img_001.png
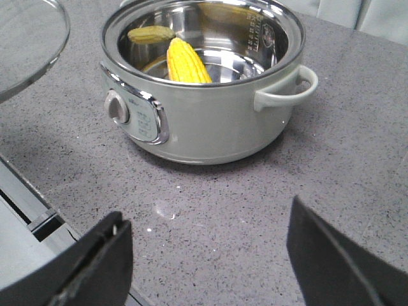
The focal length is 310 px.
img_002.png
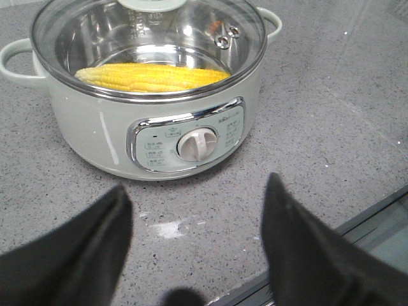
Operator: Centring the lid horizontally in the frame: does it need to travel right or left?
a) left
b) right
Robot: b
